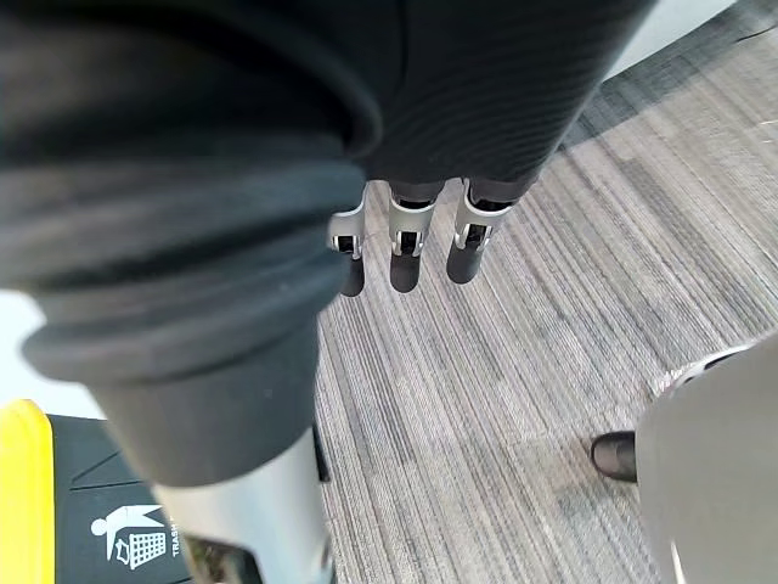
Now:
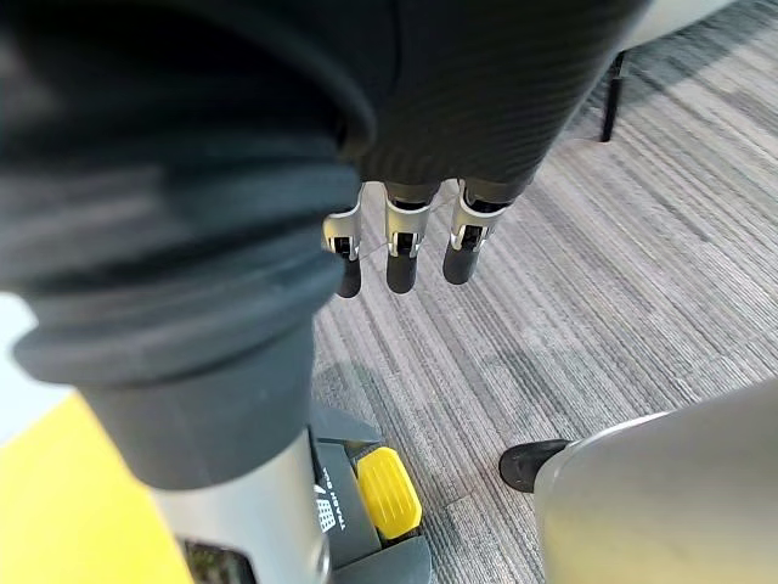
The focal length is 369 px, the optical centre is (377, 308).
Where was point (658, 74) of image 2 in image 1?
hidden
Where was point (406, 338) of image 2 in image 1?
hidden
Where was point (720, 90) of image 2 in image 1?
[618, 141]
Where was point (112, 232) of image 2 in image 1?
on the gripper
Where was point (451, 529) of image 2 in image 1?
hidden
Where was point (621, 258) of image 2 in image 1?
[489, 308]
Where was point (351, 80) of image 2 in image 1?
on the gripper
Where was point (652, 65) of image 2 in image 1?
hidden
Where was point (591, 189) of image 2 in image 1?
hidden
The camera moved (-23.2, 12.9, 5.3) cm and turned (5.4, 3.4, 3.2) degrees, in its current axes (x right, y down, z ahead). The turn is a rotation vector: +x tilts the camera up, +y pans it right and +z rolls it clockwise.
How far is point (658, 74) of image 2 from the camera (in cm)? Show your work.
In image 1: hidden, so can't triangulate
Depth by eye: about 66.3 cm
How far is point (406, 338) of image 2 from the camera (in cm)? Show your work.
In image 1: hidden, so can't triangulate
Depth by eye: about 66.7 cm
